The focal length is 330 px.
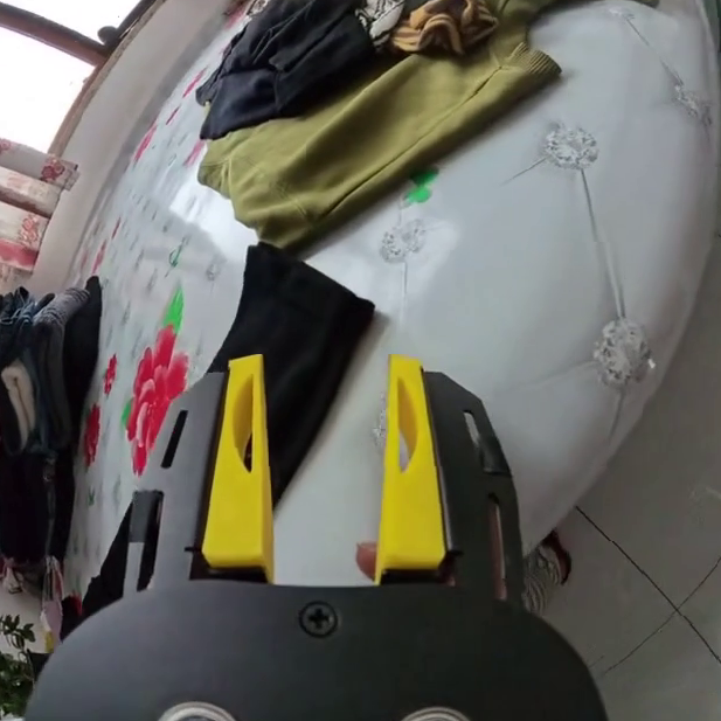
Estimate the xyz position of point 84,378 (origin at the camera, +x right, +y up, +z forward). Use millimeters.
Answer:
(-640, -40, 589)

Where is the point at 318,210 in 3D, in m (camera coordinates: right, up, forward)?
(-0.028, 0.108, 0.222)

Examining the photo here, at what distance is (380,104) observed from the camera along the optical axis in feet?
0.705

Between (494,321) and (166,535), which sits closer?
(166,535)

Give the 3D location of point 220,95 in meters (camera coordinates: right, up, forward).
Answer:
(-0.195, 0.406, 0.370)

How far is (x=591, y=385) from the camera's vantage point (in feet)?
0.413

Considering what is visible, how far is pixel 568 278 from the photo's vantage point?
13.8 centimetres

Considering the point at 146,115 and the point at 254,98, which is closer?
the point at 254,98

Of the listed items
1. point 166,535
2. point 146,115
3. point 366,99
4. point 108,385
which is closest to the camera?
point 166,535

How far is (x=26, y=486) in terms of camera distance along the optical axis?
1.604ft

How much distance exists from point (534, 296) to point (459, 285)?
0.130 feet

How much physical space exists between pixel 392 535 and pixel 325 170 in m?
0.249

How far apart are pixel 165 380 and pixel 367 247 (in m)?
0.285

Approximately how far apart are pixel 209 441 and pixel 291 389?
0.121 meters

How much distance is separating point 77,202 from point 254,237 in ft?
5.318

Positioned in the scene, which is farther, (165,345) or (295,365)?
(165,345)

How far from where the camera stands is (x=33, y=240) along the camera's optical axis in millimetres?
939

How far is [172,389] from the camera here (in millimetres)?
323

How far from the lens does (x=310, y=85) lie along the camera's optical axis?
0.824 ft

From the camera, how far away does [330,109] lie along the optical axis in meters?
0.260

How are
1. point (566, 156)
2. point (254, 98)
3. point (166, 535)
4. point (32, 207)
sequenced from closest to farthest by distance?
point (166, 535)
point (566, 156)
point (254, 98)
point (32, 207)

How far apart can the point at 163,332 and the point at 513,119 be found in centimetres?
42.8

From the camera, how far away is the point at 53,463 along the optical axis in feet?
1.828
